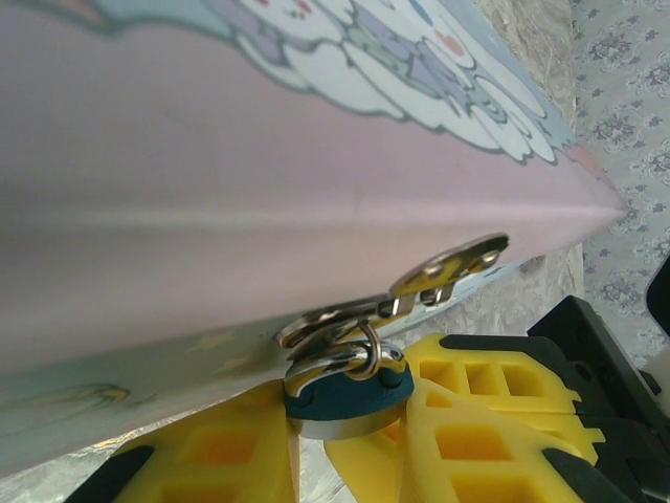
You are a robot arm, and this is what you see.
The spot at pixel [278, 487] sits 6.6 centimetres from the camera.
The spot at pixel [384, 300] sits 7.7 centimetres from the camera.
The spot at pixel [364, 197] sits 4.8 centimetres from the camera.
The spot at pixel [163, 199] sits 3.6 centimetres from the camera.
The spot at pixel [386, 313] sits 7.8 centimetres from the camera.
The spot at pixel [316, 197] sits 4.4 centimetres from the camera.
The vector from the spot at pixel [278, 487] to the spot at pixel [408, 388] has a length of 2.9 centimetres.
